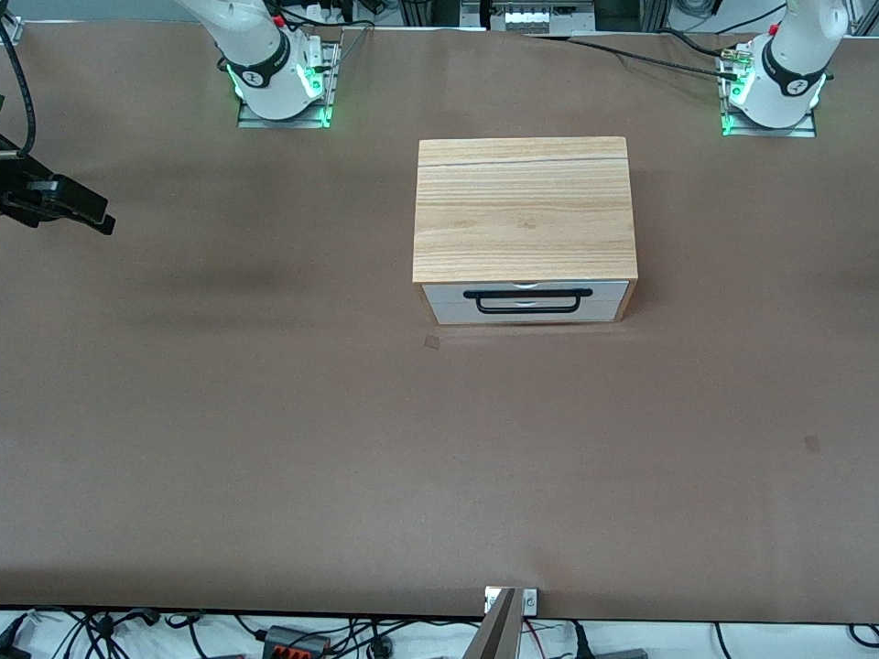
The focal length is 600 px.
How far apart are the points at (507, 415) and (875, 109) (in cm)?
102.6
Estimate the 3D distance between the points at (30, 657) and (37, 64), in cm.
120.1
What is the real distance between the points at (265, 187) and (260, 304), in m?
0.257
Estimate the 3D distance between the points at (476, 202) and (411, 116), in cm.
43.4
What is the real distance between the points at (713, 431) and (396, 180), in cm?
78.7
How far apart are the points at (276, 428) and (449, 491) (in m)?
0.329
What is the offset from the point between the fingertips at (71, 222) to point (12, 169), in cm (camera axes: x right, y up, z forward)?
3.2, 3.0, -12.0
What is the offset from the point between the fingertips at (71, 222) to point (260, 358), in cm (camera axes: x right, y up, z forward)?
4.9, -17.9, 39.7
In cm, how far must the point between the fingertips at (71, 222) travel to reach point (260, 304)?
44.5
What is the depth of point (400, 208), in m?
1.202
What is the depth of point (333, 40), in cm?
134.2
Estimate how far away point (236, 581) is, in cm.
97.5
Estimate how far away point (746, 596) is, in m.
0.969
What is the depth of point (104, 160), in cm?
124.4
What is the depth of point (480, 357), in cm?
110.3
